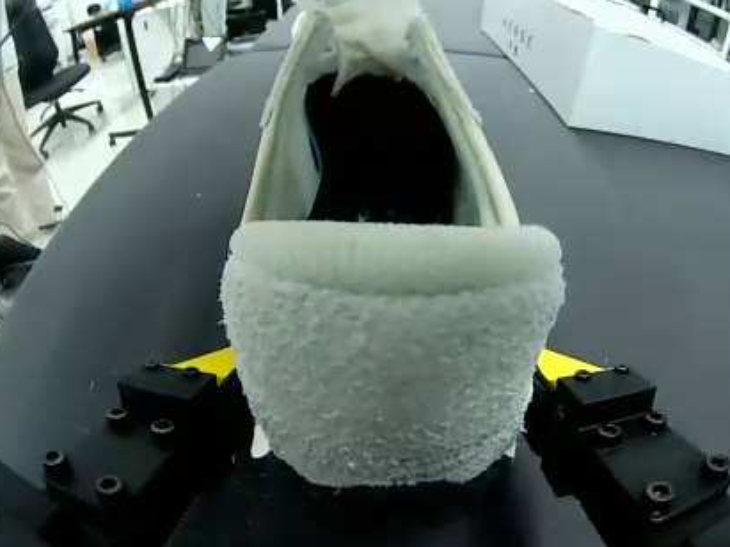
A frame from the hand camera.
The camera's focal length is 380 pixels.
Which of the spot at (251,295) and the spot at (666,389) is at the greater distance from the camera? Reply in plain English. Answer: the spot at (666,389)
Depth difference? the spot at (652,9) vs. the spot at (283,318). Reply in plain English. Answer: It's 198.3 cm farther away.
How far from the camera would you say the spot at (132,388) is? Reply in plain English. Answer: 7.0 cm.
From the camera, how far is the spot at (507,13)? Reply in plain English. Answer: Its depth is about 39.4 cm.
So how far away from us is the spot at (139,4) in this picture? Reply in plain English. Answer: That's 117.0 cm.
